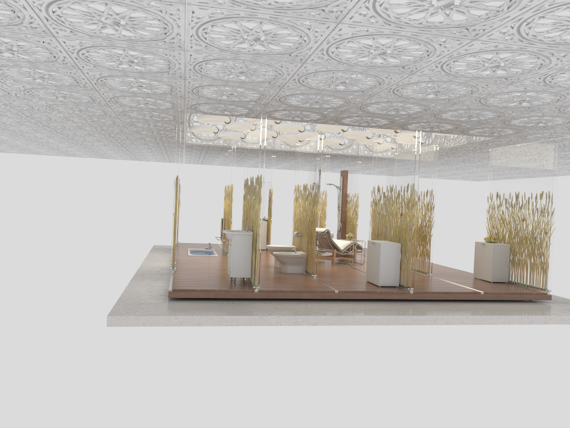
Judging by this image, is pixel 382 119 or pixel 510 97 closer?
pixel 510 97

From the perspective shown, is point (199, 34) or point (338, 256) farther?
point (338, 256)

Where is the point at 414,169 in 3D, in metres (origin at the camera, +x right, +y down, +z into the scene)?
(2.07, -0.71, 7.85)

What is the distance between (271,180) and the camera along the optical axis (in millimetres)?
13488

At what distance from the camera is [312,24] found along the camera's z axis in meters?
4.12

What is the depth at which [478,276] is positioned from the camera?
9.63 m

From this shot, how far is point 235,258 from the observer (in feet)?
25.1

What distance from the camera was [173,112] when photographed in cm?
859

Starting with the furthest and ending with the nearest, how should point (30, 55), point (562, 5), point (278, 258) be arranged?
point (278, 258) > point (30, 55) > point (562, 5)

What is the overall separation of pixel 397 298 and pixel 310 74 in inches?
153

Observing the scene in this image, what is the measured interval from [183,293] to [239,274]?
97cm

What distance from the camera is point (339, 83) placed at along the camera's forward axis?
6061mm

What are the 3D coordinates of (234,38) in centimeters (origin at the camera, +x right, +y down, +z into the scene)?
(-47, -162, 456)

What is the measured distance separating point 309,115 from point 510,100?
10.2 ft

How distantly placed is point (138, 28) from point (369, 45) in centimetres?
211

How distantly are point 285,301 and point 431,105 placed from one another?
355 cm

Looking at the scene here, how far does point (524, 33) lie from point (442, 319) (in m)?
4.10

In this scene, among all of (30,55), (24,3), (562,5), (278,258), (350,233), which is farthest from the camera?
(350,233)

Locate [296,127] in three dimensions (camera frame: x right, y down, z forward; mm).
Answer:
(270, -1951, 11124)

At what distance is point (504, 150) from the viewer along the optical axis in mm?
9606

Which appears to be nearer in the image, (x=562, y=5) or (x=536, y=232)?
(x=562, y=5)

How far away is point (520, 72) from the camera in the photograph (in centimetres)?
522

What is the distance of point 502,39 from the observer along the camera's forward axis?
4259mm
